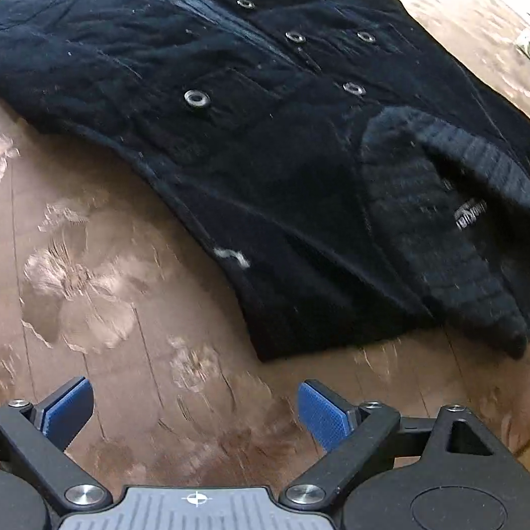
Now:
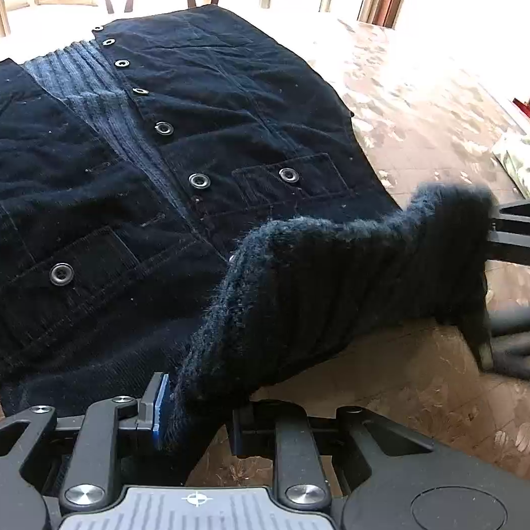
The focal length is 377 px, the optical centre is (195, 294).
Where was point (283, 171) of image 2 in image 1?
[360, 34]
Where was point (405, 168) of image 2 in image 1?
[450, 44]
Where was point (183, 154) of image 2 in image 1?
[271, 20]
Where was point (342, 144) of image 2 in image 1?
[401, 20]
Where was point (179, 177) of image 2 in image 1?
[275, 36]
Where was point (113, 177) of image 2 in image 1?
[216, 35]
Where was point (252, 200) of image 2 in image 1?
[344, 52]
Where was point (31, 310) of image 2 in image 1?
[173, 125]
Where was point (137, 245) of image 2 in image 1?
[258, 78]
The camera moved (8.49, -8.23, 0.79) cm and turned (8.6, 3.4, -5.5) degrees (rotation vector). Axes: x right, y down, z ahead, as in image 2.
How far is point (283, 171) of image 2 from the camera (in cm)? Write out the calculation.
Same point in image 1: (360, 34)
Lens distortion: too large to triangulate
Estimated depth ≈ 29.9 cm
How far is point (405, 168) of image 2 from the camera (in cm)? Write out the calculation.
Same point in image 1: (450, 44)
Lens distortion: too large to triangulate
Estimated depth ≈ 34.2 cm
